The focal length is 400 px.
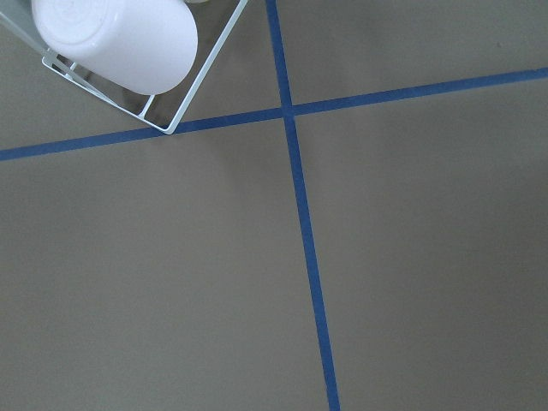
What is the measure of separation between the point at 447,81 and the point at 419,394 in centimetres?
29.1

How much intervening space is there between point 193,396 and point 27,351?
0.159m

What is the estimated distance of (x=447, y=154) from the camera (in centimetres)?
37.1

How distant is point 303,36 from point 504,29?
0.190 meters

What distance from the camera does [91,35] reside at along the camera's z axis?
0.696 ft

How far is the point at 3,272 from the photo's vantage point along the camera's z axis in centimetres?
36.9

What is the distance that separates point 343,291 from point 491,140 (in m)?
0.197

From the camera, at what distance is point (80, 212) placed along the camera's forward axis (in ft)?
1.215

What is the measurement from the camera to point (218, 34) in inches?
14.74

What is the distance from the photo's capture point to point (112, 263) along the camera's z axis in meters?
0.369

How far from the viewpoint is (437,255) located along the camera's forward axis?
1.206 feet

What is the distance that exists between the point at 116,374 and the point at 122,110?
24.4cm

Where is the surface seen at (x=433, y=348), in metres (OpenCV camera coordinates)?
(0.146, 0.129, 0.365)

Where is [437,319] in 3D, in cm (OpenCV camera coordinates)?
(14.9, 10.3, 36.6)

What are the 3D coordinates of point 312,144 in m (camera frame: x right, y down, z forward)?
(0.036, -0.059, 0.372)

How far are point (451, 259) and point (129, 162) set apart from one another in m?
0.312

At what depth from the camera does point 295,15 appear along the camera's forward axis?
14.81 inches

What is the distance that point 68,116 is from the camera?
37.4cm
